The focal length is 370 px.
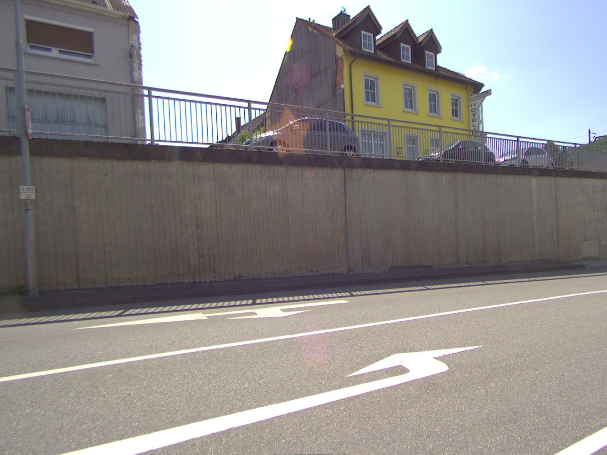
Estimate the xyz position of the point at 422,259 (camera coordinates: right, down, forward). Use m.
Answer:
(4.19, 1.09, 12.97)

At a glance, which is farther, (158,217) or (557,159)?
(557,159)

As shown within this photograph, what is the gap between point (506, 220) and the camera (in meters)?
15.4

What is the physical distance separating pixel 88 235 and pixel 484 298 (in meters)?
8.63

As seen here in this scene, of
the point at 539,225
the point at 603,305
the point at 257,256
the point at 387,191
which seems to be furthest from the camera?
the point at 539,225

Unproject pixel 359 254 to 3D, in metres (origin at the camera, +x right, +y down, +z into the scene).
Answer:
(1.75, 0.81, 11.60)

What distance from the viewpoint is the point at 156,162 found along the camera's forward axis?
879 cm

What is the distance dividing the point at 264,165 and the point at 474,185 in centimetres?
882

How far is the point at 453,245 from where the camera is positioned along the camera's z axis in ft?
45.2

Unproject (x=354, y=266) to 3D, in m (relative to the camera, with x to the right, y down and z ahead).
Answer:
(1.59, 1.16, 11.51)

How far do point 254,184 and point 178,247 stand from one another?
2.47 m

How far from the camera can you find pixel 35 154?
7.70 metres

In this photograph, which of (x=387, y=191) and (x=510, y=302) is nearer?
(x=510, y=302)

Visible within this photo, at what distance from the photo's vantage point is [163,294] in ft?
25.6

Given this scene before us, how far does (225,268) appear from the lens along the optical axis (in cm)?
953

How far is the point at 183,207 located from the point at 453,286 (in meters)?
7.12

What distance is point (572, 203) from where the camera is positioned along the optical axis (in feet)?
59.5

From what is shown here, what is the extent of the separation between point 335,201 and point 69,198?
6654 millimetres

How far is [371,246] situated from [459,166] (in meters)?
4.99

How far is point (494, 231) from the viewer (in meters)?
15.0

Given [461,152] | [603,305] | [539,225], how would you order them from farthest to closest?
[539,225] > [461,152] > [603,305]

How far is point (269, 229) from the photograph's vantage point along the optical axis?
1015 centimetres

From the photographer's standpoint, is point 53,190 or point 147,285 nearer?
point 53,190
